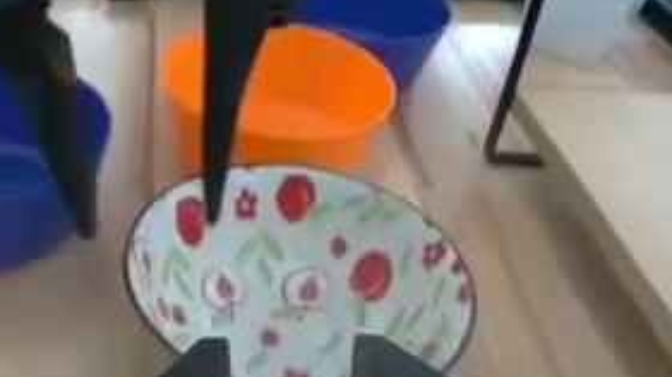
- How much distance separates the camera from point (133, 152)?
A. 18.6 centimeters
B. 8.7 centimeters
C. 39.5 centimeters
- C
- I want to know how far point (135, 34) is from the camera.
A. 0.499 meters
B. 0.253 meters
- A
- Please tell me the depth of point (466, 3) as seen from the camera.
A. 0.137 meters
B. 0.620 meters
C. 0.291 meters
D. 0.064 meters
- B
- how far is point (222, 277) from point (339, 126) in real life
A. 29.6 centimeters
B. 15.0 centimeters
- B
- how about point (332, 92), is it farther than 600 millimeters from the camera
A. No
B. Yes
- A
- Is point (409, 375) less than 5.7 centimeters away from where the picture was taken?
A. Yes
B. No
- B
